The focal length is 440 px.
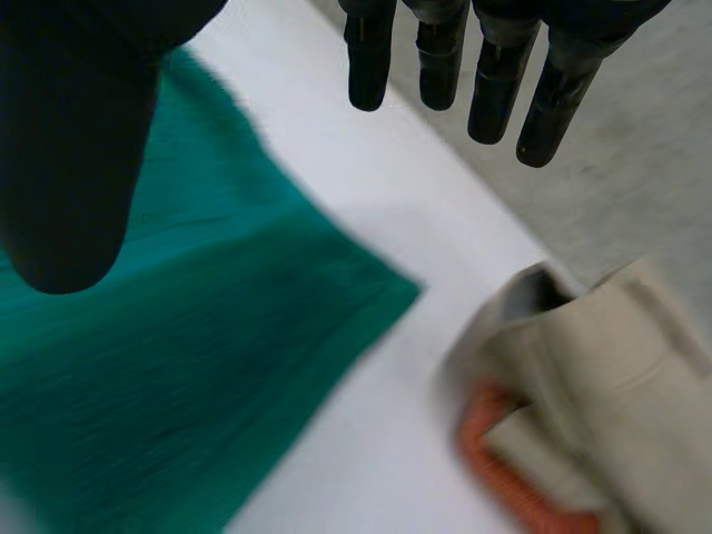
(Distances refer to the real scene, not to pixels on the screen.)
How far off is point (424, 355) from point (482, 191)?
38.9cm

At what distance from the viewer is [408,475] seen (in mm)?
208

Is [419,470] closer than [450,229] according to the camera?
Yes

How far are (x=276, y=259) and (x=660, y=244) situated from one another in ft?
1.672

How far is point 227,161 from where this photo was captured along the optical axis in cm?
26.9

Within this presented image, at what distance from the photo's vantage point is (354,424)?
20.6 cm

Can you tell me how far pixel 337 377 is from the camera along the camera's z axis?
0.217m

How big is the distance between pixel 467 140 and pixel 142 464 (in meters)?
0.559

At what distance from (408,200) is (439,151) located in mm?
216

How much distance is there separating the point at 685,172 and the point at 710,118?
6.0 cm

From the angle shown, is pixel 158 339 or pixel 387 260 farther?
pixel 387 260

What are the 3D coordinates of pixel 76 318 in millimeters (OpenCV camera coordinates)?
(-99, 20, 156)

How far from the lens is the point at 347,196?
0.339 meters

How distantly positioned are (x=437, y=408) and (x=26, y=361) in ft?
0.648

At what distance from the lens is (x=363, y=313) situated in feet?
0.859

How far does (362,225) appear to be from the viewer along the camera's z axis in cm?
32.6

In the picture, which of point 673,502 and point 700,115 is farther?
point 700,115

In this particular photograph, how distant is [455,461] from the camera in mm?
234

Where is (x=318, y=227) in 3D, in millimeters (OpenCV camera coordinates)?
(-22, -23, 288)

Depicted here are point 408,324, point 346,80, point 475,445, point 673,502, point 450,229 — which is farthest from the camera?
point 346,80

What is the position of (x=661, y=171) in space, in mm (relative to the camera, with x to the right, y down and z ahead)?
(362, -107, 508)

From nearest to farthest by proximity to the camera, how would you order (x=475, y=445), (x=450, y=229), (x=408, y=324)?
1. (x=475, y=445)
2. (x=408, y=324)
3. (x=450, y=229)

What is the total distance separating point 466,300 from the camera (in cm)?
35.9
